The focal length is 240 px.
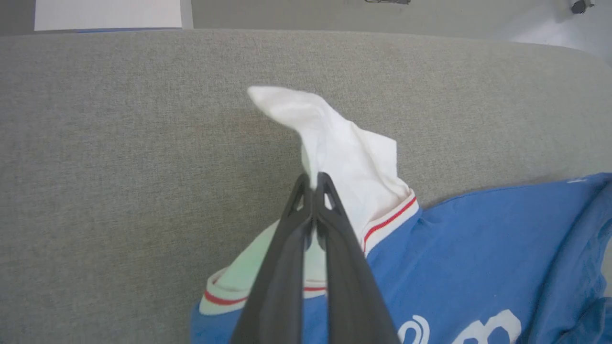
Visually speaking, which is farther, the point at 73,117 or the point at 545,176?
the point at 545,176

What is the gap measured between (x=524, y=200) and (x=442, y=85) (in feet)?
0.472

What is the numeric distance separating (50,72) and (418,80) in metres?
0.299

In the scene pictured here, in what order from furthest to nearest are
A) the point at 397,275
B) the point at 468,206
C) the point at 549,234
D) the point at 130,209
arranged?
the point at 549,234, the point at 468,206, the point at 397,275, the point at 130,209

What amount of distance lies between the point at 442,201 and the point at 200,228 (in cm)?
19.9

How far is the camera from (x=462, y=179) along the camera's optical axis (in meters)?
0.215

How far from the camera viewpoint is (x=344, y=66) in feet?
0.686

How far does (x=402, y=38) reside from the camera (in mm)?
238

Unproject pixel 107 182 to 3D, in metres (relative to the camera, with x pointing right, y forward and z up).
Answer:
(-0.128, 0.146, -0.013)

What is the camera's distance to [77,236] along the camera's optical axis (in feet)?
0.448

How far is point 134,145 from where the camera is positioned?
0.153 metres

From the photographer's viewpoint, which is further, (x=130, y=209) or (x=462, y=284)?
(x=462, y=284)

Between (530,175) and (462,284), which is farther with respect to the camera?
(530,175)

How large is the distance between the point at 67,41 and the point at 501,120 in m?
0.398

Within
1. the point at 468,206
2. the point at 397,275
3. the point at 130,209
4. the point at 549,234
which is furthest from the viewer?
the point at 549,234

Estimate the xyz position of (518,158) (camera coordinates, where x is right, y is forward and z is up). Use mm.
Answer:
(228, 240, 4)

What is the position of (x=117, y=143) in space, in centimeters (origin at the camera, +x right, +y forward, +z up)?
(-12.5, 15.2, 1.3)

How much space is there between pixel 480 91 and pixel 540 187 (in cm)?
12.1

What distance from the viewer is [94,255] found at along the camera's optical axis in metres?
0.137

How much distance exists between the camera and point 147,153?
0.155m

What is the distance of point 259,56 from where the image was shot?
0.627 feet

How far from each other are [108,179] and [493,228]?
0.315 m

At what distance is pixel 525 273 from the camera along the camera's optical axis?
0.216 meters
